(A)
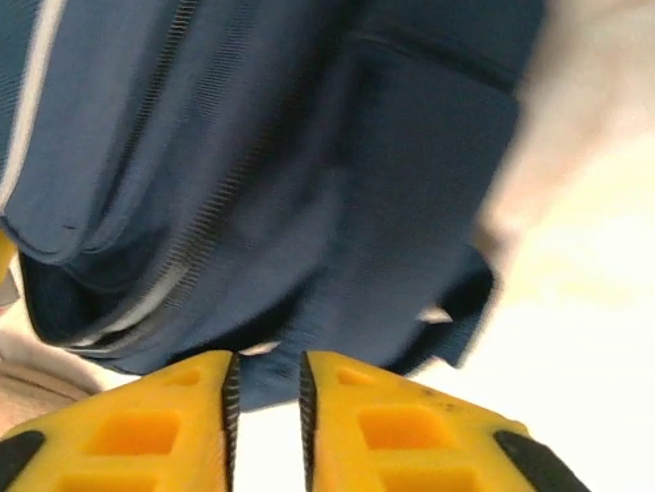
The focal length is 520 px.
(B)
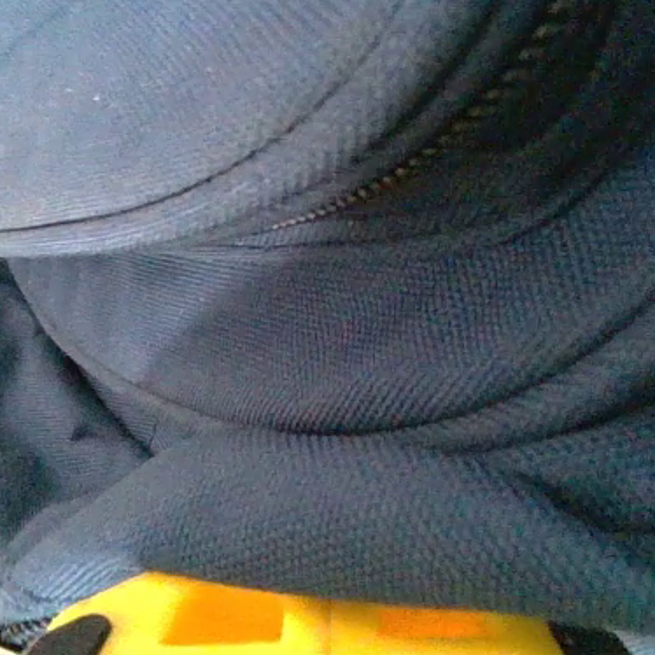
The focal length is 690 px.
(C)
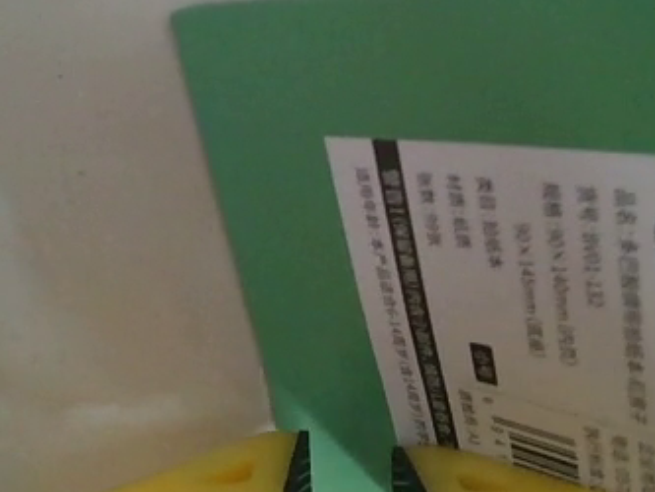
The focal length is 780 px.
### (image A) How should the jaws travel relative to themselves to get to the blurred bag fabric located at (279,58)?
Right by 0.002 m / up by 0.046 m / forward by 0.053 m.

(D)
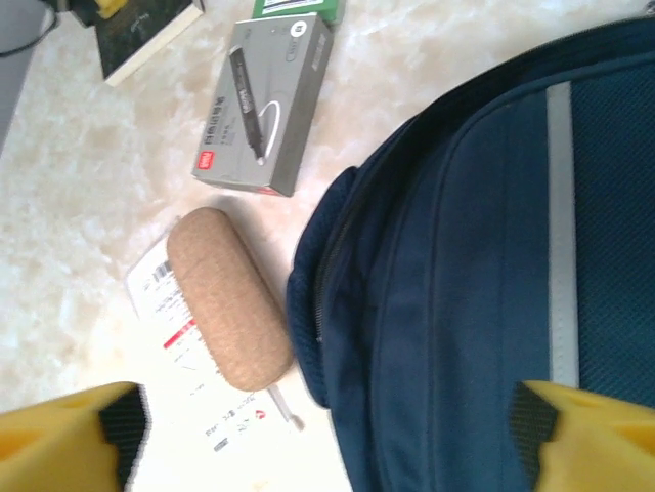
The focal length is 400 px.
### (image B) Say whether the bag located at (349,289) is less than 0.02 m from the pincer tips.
Nope.

